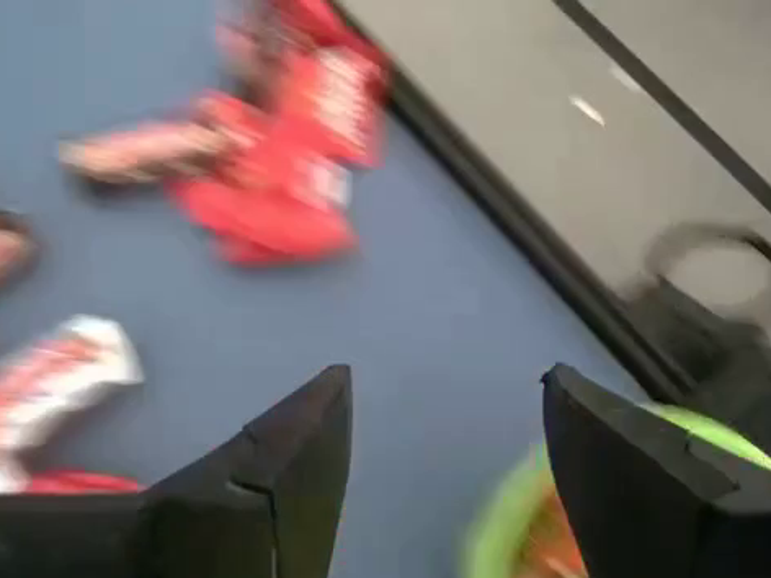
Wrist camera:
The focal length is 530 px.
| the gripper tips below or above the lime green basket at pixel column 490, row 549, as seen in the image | above |
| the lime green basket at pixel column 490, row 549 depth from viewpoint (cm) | 19 |
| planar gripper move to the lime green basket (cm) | right: 2, down: 10 |
